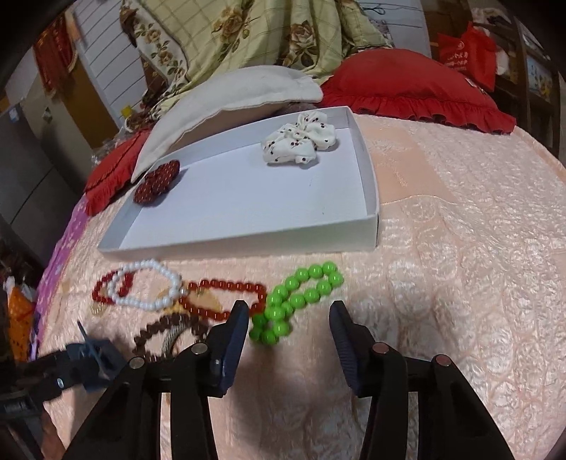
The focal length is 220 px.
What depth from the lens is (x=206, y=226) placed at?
0.21m

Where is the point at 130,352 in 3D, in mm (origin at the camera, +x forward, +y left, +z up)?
(146, 141, -93)

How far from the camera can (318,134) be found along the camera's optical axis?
216mm

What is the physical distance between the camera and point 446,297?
106 mm

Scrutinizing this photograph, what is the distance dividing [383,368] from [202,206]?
0.769 ft

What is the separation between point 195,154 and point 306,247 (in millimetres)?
287

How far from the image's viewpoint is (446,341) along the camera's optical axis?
92 millimetres

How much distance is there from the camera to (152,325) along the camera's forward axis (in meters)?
0.15

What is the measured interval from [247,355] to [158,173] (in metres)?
0.31

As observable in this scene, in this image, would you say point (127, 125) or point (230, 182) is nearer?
point (230, 182)

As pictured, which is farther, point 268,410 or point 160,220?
point 160,220

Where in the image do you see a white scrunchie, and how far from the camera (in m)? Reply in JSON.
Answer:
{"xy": [301, 141], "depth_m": 0.206}

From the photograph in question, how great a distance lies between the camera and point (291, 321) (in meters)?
0.13

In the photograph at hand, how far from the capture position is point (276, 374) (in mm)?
113

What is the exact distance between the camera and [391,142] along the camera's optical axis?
21.5 centimetres

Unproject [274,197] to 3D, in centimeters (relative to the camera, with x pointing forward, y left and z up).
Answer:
(20.4, 1.0, 5.1)

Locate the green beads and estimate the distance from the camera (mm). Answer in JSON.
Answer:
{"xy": [297, 301], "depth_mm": 131}

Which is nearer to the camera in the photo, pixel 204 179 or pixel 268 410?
pixel 268 410
